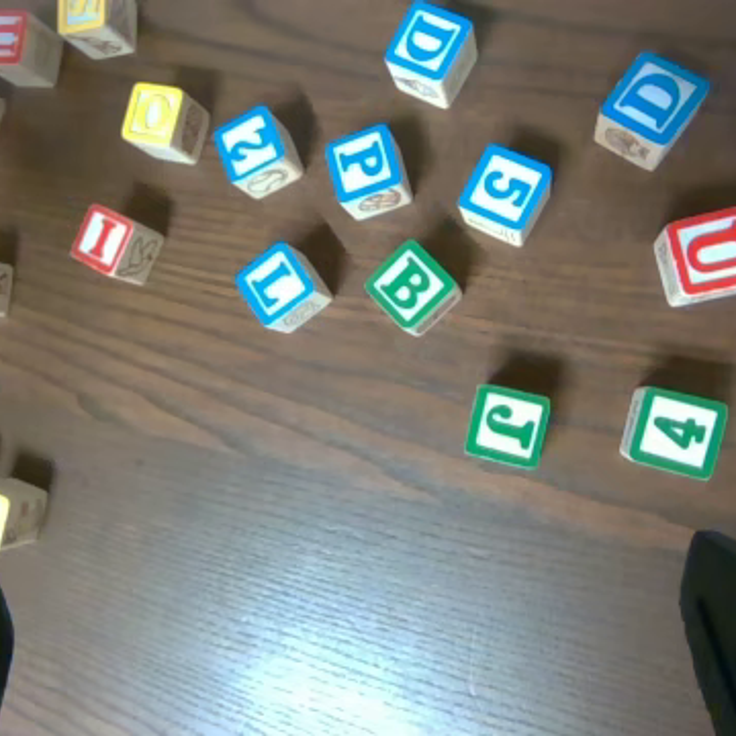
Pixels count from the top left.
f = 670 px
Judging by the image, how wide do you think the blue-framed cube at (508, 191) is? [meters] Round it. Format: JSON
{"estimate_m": 0.03}
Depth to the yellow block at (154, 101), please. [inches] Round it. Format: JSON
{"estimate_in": 13}
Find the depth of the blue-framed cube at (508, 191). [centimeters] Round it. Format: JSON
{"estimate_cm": 28}
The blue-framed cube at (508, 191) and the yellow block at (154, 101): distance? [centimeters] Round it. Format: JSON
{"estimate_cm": 18}
